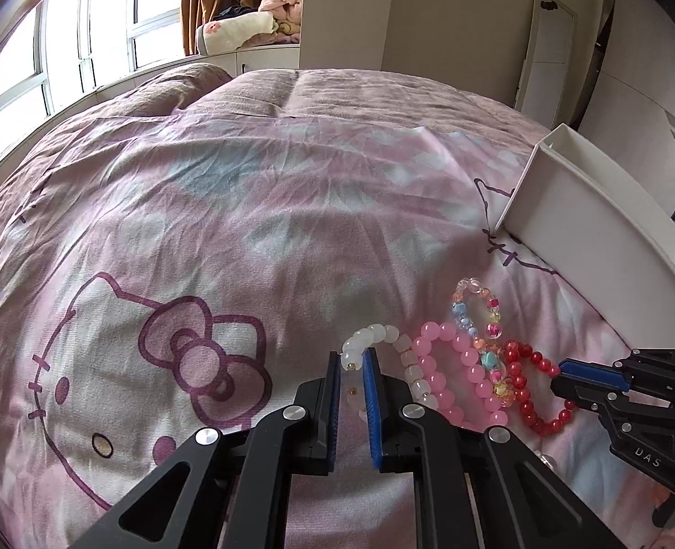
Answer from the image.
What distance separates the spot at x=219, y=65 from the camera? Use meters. Roughly 1.178 m.
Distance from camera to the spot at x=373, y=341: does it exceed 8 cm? yes
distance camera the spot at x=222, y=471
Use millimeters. That's 59 mm.
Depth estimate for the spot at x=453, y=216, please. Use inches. It's 8.7 in away.
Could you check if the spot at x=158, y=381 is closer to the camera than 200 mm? yes
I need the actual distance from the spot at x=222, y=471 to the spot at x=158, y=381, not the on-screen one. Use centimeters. About 7.4 cm apart.
